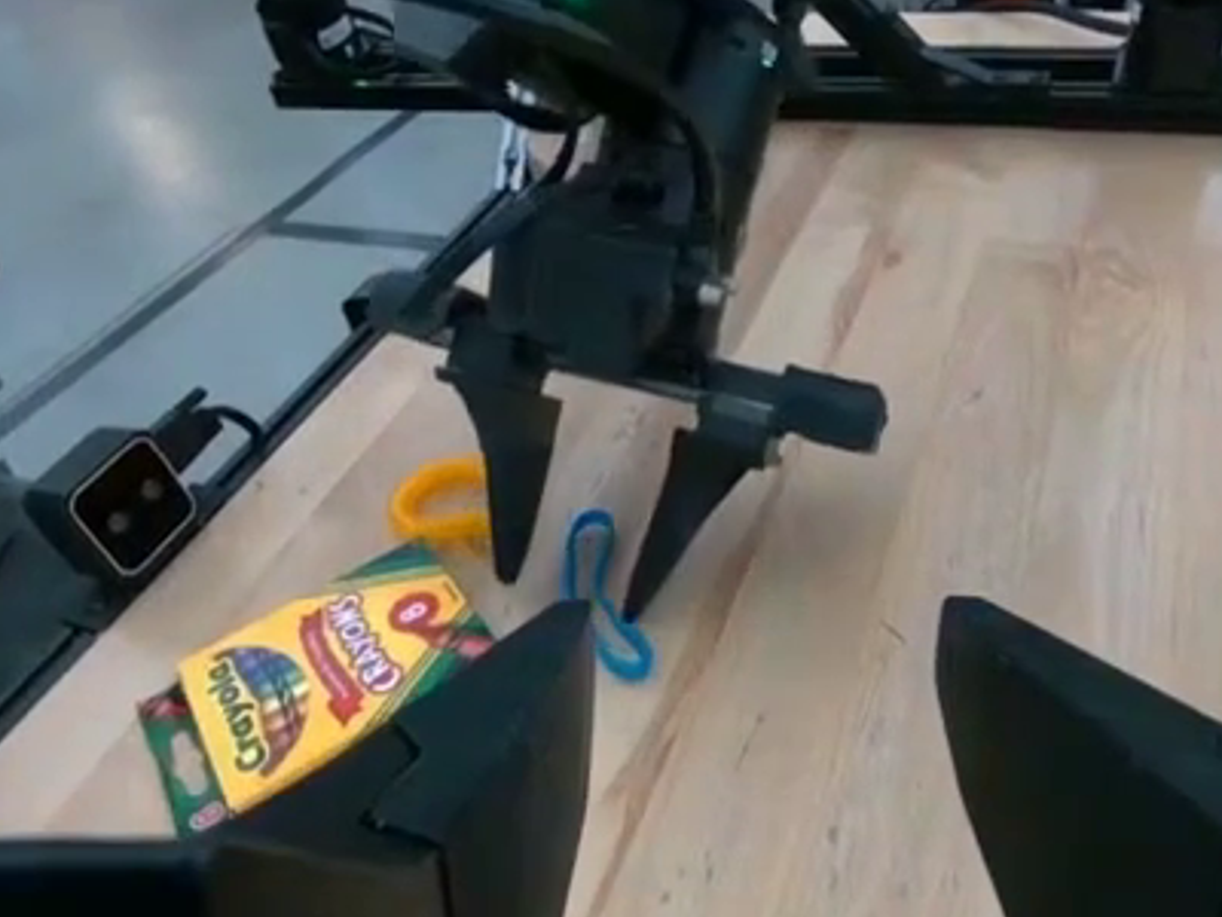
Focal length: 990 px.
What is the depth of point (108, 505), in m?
0.384
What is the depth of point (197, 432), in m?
0.434
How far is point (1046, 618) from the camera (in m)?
0.329
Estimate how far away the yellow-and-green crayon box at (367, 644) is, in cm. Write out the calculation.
True span: about 9.8 cm
Edge pixels: (203, 743), (460, 589)
Apparent span = sqrt((460 - 203)^2 + (743 - 589)^2) = 300 px
Distance from the camera = focal length * true span / apparent span = 990 * 9.8 / 300 = 32.3 cm
